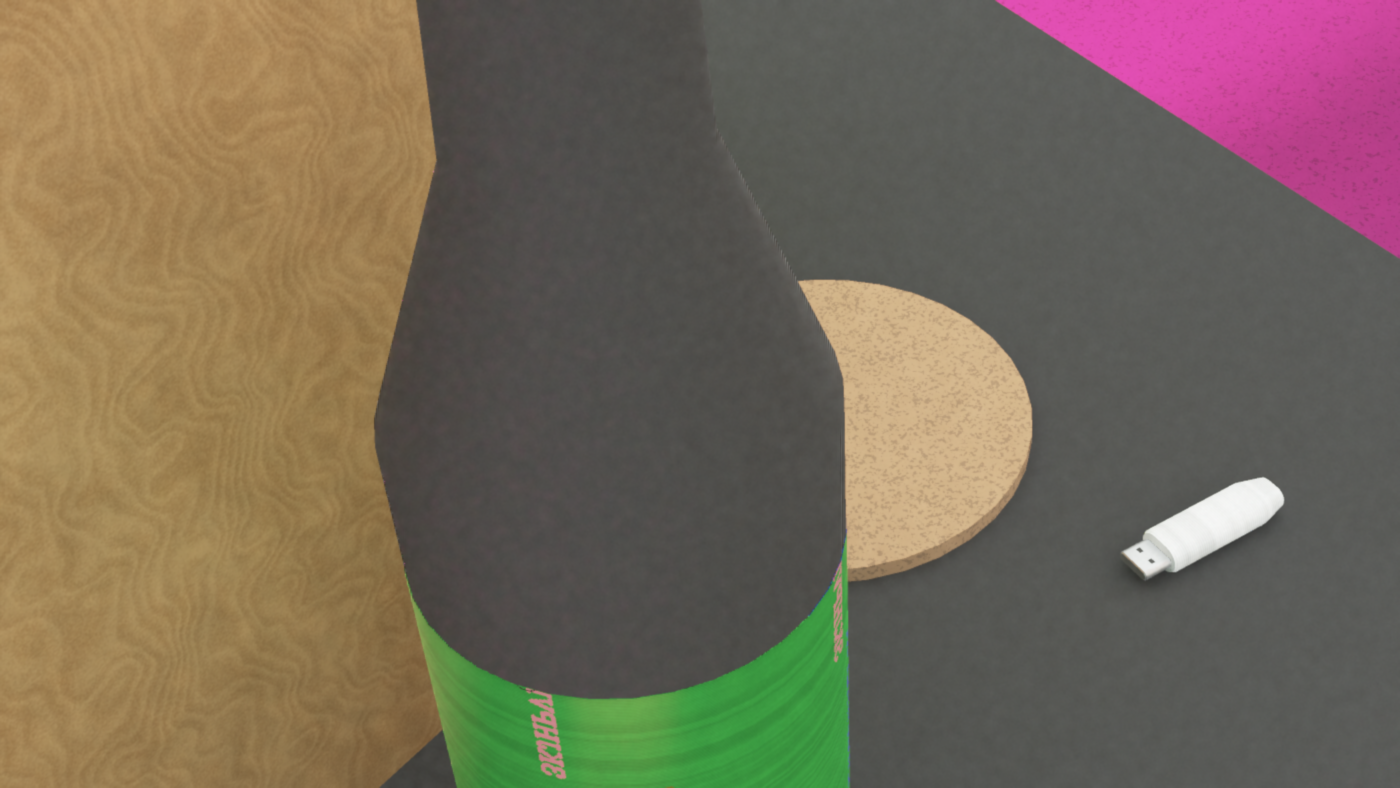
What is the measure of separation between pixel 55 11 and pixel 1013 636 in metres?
0.228

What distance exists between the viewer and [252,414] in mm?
302

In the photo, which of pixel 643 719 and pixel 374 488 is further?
pixel 374 488

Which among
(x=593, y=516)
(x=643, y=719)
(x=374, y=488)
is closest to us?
(x=593, y=516)

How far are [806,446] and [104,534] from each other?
0.116 metres

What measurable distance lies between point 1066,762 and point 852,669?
1.82 inches

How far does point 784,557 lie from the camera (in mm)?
235

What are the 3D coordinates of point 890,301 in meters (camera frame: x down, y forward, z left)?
(-0.022, 0.463, -0.046)

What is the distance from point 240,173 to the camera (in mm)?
279

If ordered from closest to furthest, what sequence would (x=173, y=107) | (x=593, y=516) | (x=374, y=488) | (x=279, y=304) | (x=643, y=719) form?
(x=593, y=516) < (x=643, y=719) < (x=173, y=107) < (x=279, y=304) < (x=374, y=488)

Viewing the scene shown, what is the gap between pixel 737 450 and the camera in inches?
8.80

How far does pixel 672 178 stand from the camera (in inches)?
8.21

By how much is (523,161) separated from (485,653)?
6.9 cm

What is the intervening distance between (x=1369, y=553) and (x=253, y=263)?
0.240 m

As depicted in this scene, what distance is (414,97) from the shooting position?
0.989 feet

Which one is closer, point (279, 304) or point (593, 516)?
point (593, 516)

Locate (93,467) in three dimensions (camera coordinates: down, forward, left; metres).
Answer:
(0.011, 0.280, 0.088)

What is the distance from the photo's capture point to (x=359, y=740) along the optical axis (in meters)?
0.361

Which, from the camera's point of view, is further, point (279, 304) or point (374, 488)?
point (374, 488)

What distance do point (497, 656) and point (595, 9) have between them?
3.43 inches

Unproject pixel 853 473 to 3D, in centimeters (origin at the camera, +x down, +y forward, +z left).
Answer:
(1.7, 42.1, -3.3)

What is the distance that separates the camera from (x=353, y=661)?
34.9 cm

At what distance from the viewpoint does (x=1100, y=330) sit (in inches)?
17.99
